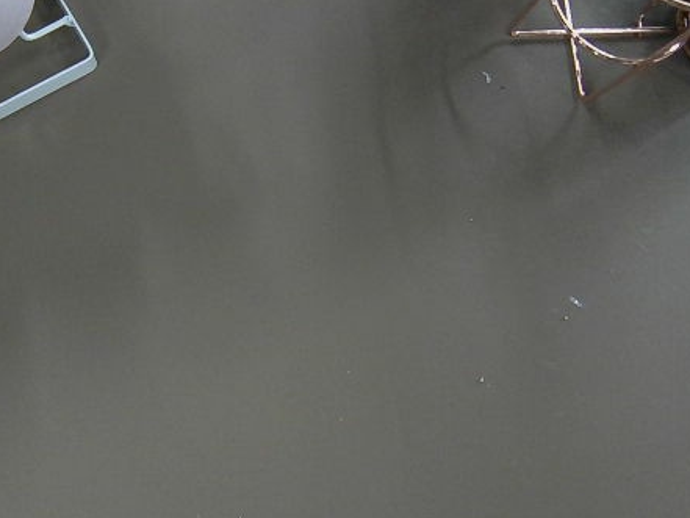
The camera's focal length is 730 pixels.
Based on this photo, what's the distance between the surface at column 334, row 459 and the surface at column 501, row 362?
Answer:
0.108m.
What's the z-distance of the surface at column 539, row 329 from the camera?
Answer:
0.424m.
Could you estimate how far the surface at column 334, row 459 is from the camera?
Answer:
0.391m.
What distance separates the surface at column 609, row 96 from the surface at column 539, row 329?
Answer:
0.150m.
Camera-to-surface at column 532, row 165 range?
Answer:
0.438m.
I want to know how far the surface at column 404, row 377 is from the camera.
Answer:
0.405m.
